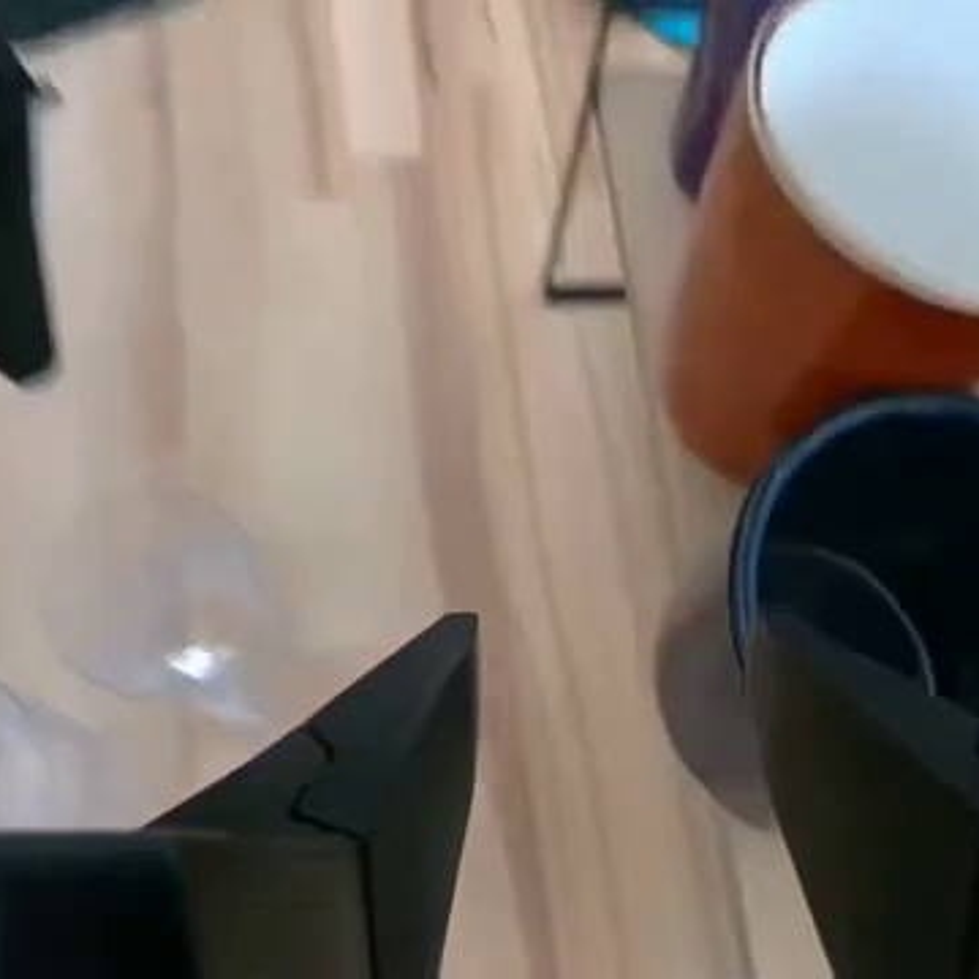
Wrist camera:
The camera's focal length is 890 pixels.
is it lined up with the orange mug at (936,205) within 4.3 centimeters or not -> no
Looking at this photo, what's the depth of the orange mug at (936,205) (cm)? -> about 18.0 centimeters
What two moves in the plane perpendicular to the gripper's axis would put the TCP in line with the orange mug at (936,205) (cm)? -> 6.9 centimeters to the right, 4.8 centimeters up
